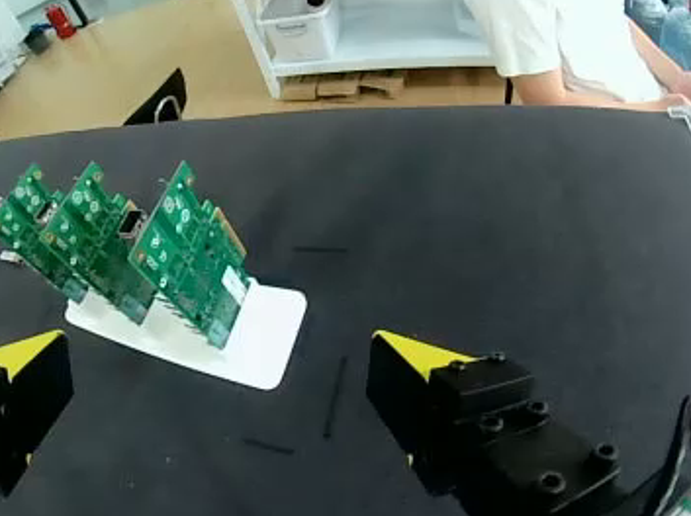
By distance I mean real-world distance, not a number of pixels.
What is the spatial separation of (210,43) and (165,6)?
1254mm

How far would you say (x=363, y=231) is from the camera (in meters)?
0.340

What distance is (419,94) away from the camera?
1515 mm

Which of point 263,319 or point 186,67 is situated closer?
point 263,319

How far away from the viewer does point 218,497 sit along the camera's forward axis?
236mm

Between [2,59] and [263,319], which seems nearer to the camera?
[263,319]

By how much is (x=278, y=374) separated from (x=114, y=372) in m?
0.143

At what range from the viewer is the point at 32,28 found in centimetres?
298.5

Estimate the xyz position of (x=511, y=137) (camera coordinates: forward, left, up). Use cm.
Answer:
(36.6, -16.6, 10.6)

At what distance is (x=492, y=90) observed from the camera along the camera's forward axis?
1459 millimetres

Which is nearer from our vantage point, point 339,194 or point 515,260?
point 515,260

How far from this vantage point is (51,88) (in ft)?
7.974

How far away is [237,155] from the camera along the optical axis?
0.420 m

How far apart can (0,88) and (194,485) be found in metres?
4.617

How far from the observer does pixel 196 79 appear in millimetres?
1977

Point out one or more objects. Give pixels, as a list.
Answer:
- boards (122,237)

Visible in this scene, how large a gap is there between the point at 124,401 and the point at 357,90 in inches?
61.25

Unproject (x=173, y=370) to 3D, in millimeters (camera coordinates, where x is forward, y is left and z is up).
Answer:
(294, 128, -92)
